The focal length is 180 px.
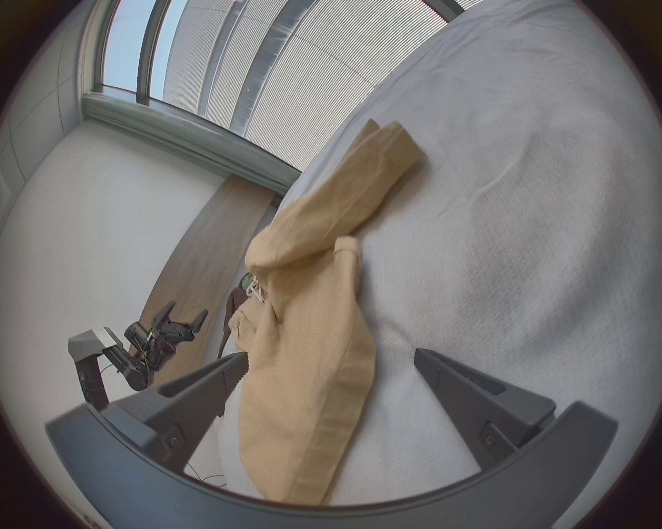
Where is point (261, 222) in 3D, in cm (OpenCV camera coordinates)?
(-48.6, -29.8, 119.9)

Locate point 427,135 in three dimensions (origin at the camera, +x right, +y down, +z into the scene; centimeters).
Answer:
(9.0, -12.0, 13.0)

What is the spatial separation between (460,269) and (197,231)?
125.1cm

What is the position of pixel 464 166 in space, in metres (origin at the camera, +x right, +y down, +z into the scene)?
(0.083, -0.061, 0.086)

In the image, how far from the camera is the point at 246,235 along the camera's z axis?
1.095m

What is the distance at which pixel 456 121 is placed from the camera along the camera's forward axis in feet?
0.334

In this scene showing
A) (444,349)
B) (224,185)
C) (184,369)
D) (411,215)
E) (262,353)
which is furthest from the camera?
(224,185)

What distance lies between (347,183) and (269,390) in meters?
0.205

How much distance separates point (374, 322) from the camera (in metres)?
0.106

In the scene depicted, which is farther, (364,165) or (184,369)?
(184,369)

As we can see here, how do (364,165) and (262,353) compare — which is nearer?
(364,165)

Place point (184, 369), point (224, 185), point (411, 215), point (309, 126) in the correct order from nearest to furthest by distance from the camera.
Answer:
1. point (411, 215)
2. point (184, 369)
3. point (309, 126)
4. point (224, 185)

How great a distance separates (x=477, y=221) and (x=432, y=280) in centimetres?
3.7

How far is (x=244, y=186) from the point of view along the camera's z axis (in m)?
1.226

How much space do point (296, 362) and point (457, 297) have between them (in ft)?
0.511

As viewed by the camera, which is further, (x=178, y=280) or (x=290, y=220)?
(x=178, y=280)

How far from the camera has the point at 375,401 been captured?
7.9 cm

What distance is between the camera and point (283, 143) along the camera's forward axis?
107.7 cm

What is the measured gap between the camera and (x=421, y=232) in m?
0.101

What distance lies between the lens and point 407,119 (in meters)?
0.176

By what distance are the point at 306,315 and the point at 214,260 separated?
100.0 cm

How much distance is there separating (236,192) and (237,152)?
0.944ft

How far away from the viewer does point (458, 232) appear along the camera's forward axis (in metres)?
0.079
